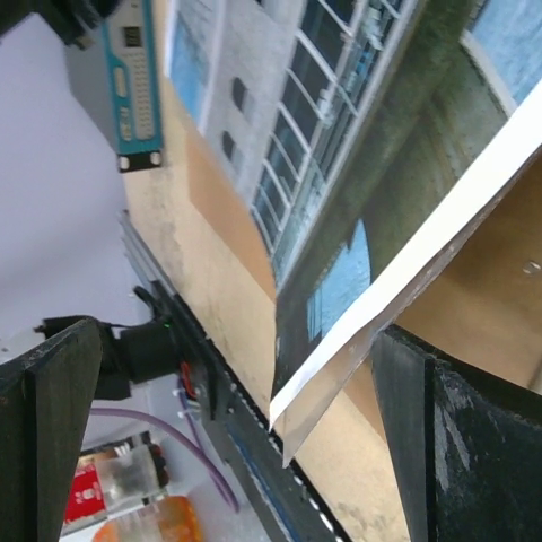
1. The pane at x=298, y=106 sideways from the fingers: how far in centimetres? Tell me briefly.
2.8 cm to the right, roughly.
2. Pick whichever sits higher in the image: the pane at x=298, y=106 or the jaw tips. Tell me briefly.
In the image, the pane at x=298, y=106 appears higher than the jaw tips.
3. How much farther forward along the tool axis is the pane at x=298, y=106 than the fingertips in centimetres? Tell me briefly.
11.8 cm.
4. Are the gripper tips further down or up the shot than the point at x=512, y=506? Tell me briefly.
The gripper tips are further up in the shot.
